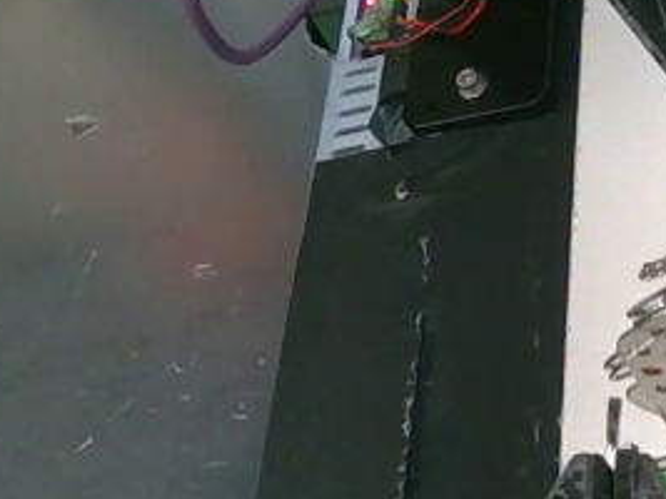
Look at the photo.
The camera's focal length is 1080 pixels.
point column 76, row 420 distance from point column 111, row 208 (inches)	4.4
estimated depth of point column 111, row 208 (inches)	22.4
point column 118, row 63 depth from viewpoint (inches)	24.7
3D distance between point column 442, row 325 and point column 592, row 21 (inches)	5.9
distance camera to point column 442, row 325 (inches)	16.8
